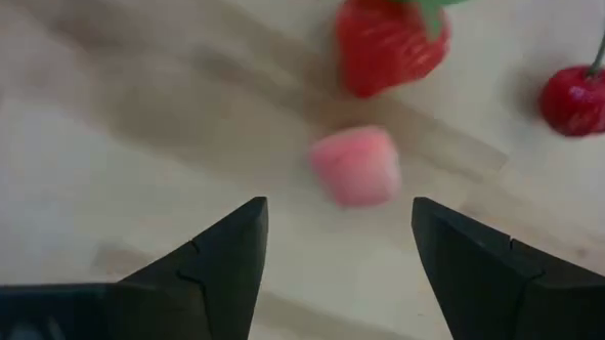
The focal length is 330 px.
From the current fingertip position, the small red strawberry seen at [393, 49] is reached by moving 0.9 cm to the right, 5.1 cm up and 0.4 cm back.
